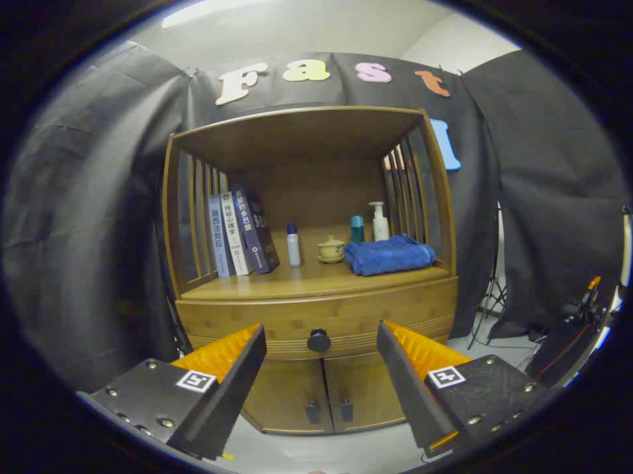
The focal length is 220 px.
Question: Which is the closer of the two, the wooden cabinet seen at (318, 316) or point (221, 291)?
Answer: the wooden cabinet seen at (318, 316)

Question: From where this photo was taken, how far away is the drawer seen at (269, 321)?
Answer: roughly 338 millimetres

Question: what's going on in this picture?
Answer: a two-fingered gripper is in front of a wooden cabinet with books, bottles, a small lidded pot and some folded blue fabric on its shelf, with colorful letters stuck up on the black curtain behind it.

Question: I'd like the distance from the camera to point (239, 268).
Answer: roughly 542 millimetres

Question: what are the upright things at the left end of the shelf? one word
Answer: books

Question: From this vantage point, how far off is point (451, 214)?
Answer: roughly 352 millimetres

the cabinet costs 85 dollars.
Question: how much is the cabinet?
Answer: 85 dollars

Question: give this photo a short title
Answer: gripper facing a wooden cabinet

